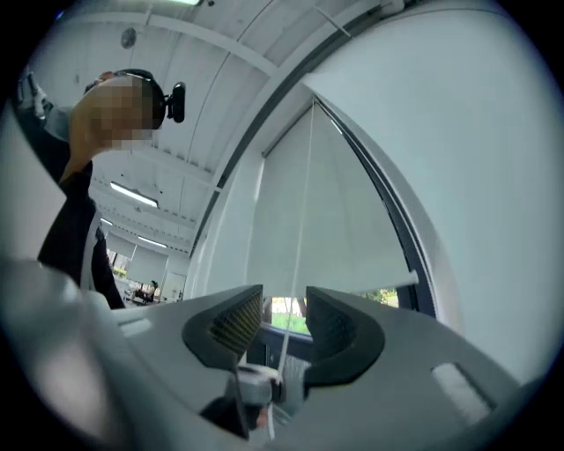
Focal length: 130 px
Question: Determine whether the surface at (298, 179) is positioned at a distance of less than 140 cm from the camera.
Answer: Yes.

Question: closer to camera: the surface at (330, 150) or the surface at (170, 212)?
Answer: surface at (330, 150)

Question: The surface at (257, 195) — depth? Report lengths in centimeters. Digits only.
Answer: 100.9

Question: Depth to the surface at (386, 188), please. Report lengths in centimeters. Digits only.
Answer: 31.4

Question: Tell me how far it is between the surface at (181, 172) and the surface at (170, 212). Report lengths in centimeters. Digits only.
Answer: 173.2

